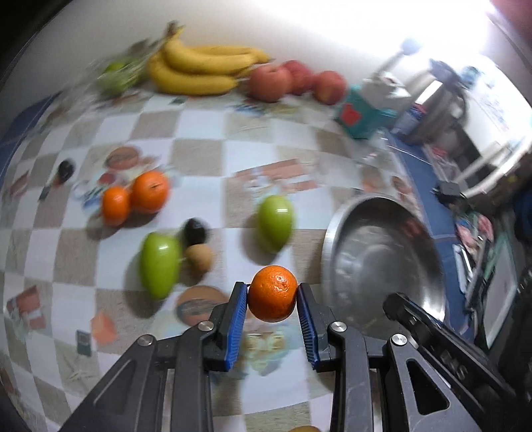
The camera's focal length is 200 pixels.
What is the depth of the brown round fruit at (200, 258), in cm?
16.1
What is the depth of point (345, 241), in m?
0.230
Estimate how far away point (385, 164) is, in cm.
32.9
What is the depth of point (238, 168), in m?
0.228
